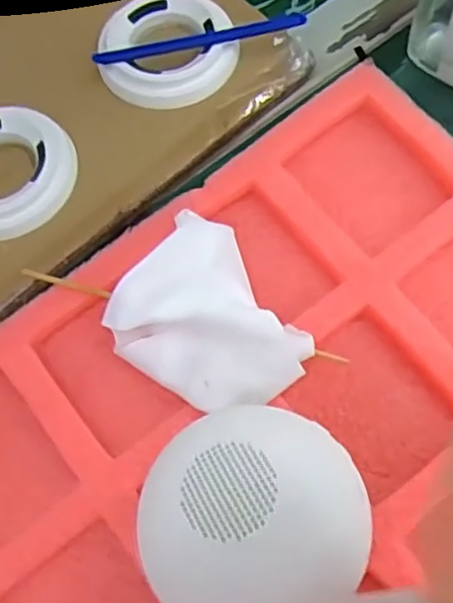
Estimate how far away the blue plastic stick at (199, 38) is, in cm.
33.1
